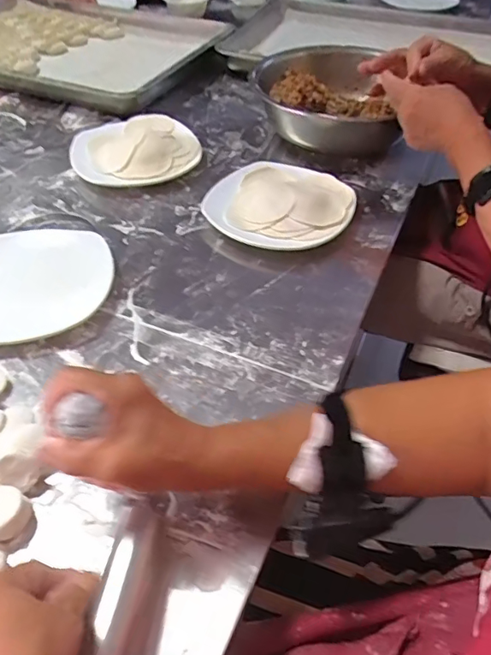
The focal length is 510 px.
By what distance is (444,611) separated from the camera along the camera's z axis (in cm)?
35.1

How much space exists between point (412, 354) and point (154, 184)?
434mm

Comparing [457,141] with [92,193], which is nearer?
[457,141]

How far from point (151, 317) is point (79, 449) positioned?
0.241m

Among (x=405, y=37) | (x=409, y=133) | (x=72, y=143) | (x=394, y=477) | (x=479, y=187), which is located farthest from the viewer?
(x=405, y=37)

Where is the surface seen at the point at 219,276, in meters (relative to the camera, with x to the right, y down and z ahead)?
(-0.030, -0.057, 0.581)

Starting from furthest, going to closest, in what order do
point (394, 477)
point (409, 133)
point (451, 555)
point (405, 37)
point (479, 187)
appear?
point (405, 37)
point (409, 133)
point (479, 187)
point (451, 555)
point (394, 477)

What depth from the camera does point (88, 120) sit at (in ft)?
2.801

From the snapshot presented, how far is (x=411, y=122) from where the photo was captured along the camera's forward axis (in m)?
0.600

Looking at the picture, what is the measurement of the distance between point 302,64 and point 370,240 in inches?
16.76

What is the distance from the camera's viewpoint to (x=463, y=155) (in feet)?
1.973

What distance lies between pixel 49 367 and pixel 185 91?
2.046ft

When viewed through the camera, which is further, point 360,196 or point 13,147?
point 13,147

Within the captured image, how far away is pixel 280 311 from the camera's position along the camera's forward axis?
0.548 meters

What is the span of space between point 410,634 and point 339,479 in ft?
0.402

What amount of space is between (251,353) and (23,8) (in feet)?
3.521

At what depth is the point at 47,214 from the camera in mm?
665

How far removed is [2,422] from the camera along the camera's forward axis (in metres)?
0.428

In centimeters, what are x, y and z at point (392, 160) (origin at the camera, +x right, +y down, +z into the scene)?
(22.5, -25.5, 78.0)

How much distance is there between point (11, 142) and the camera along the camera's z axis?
0.794m

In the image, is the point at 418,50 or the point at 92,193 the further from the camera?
the point at 92,193

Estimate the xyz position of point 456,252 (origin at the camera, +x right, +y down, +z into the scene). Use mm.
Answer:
(289, -103, 693)

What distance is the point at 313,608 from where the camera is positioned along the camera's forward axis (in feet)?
1.342
